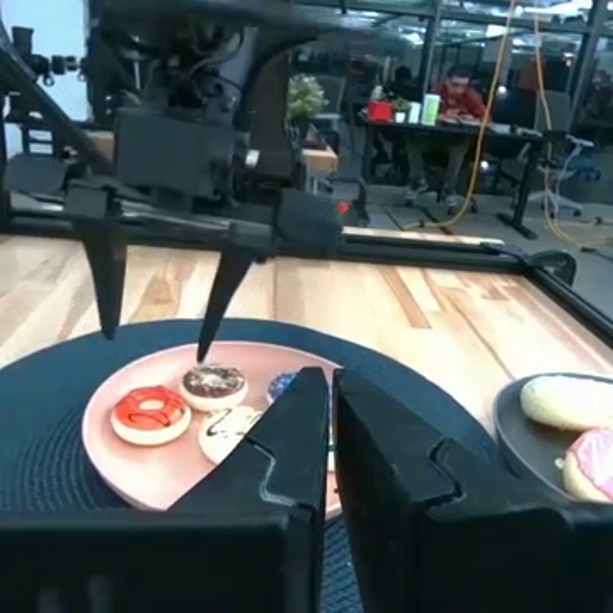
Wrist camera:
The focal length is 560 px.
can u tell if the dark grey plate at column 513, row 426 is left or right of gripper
My answer: right.

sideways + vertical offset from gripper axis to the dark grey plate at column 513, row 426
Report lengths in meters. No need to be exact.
It's 0.15 meters right and 0.17 meters down in the gripper's frame.

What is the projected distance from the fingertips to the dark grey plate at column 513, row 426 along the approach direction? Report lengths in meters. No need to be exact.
Roughly 0.25 meters ahead of the tips.

